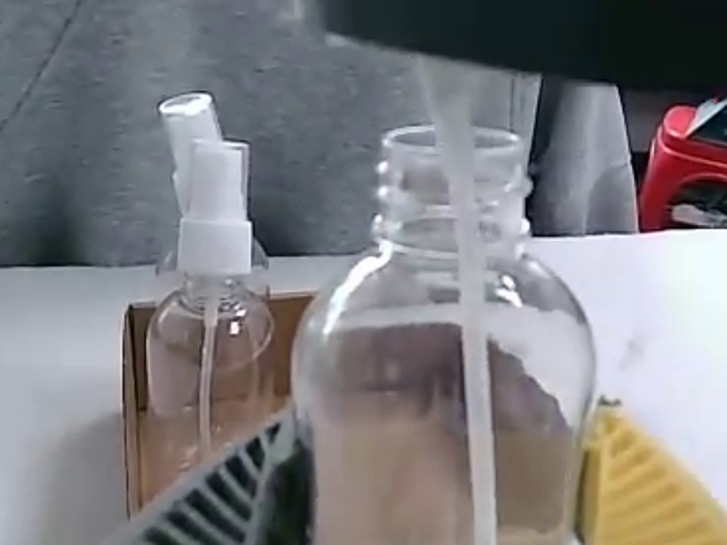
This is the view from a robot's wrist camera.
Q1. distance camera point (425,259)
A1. 107 mm.

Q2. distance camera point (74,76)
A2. 450 mm.

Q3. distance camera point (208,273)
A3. 283 mm.

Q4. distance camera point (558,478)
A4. 113 mm.

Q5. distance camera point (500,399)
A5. 107 mm.

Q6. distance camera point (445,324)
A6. 106 mm.

